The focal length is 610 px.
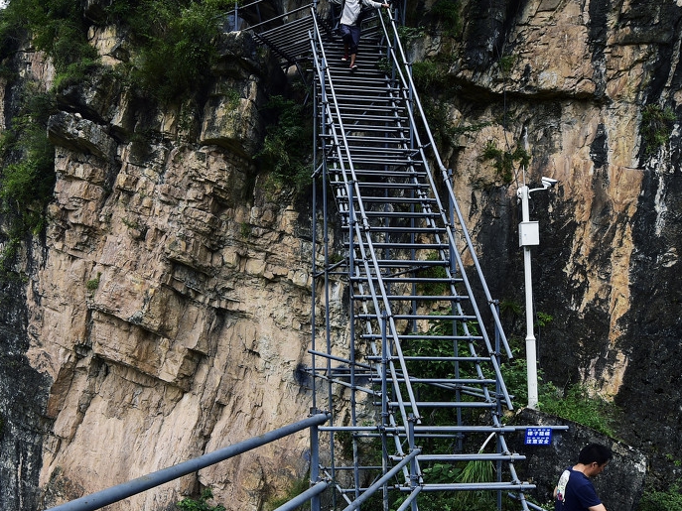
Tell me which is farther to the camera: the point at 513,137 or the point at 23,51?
the point at 23,51

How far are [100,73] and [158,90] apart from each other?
123cm

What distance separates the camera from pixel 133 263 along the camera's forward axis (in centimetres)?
991

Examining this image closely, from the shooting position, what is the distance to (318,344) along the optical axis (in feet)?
29.8

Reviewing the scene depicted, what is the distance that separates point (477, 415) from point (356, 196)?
298 cm

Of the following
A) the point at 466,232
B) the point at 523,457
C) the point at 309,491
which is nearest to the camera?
the point at 309,491

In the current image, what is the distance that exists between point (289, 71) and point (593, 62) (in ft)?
15.3

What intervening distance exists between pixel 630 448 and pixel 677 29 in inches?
200

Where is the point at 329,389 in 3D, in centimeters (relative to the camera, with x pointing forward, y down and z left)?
(863, 193, 20)

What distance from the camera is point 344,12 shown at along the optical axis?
384 inches

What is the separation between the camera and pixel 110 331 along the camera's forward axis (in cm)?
998

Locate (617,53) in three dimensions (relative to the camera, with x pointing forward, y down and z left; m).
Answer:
(8.22, -2.47, -3.36)

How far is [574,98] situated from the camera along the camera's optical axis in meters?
8.44

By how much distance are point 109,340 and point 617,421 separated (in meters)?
7.64

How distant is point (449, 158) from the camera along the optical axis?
9109 millimetres

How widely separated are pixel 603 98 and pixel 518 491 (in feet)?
17.1

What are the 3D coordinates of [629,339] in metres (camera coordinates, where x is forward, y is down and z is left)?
(7.51, 1.01, -3.33)

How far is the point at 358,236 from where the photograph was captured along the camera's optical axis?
7.58 metres

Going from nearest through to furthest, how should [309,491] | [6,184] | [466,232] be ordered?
[309,491] < [466,232] < [6,184]

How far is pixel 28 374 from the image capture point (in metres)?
10.6

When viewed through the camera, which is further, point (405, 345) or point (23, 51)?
point (23, 51)

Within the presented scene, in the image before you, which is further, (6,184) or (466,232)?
(6,184)

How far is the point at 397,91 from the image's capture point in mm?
9455
